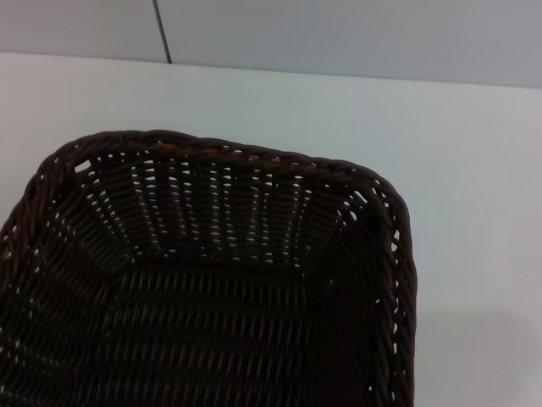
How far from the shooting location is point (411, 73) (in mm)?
449

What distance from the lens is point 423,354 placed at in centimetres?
33.6

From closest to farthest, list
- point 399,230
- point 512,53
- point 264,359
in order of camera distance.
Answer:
point 399,230 < point 264,359 < point 512,53

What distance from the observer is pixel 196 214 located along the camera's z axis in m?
0.331

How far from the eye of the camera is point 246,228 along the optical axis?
33.5cm

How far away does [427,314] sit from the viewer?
1.150 feet

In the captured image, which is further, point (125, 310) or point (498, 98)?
point (498, 98)

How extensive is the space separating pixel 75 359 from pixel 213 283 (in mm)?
97

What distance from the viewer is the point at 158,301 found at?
347 mm

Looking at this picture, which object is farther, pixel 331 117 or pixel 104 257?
pixel 331 117

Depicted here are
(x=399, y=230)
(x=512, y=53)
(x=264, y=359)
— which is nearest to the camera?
(x=399, y=230)

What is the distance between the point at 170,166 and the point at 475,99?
289 millimetres

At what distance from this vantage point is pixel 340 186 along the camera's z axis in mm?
288

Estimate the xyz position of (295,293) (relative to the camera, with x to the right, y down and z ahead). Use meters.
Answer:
(0.013, 0.061, 0.354)

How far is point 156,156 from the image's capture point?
0.296 meters

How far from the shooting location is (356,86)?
45.7cm

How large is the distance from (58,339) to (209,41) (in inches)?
10.37

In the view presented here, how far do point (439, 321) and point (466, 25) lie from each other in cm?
22.7

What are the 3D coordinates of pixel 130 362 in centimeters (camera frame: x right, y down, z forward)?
(-9.2, 9.9, 32.5)

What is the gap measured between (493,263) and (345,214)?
0.457 feet

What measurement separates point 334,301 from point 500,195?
0.576ft

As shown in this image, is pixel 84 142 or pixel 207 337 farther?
pixel 207 337

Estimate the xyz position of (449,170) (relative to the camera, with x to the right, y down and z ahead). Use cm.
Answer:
(13.8, -2.7, 41.3)
